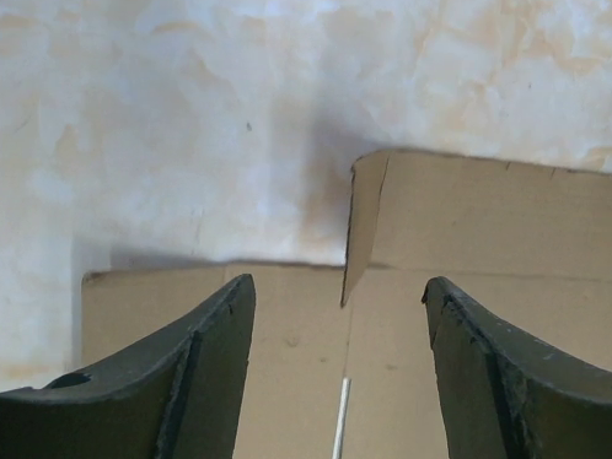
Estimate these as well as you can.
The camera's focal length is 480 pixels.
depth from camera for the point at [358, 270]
236 mm.
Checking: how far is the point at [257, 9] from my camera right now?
It's roughly 200 mm from the lens.
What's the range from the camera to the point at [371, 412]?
Depth: 258 mm.
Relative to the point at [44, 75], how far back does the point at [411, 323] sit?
About 53 mm further away.
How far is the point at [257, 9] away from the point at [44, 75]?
88 mm
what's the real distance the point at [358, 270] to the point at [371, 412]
It's about 83 mm.
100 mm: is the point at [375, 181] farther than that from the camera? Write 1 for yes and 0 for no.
1
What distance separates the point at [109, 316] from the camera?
Maybe 224 mm.
